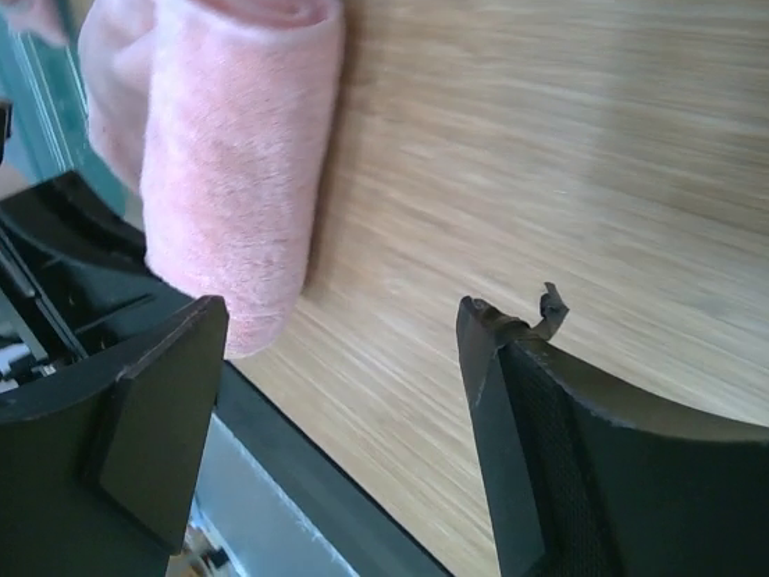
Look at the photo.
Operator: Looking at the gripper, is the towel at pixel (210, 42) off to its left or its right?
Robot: left
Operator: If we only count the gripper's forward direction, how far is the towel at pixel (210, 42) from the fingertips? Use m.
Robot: 0.099 meters
